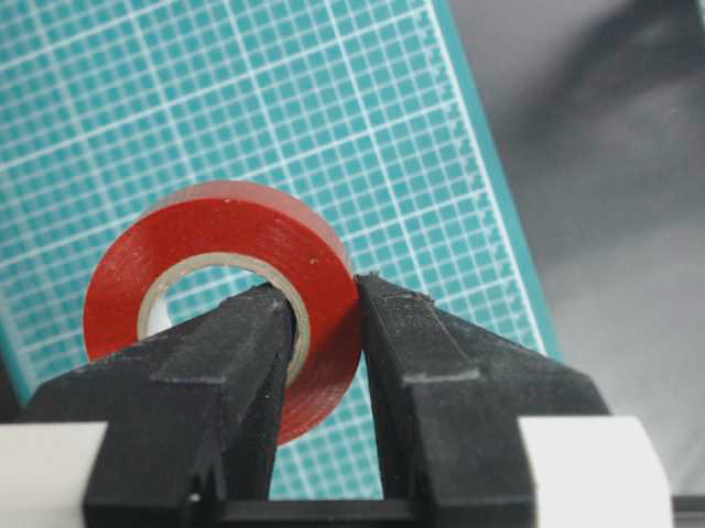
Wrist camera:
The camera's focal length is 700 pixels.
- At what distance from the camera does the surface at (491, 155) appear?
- Around 0.366 m
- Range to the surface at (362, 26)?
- Around 0.362 m
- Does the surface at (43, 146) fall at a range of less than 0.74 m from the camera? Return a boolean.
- True
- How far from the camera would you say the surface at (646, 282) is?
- Around 0.372 m
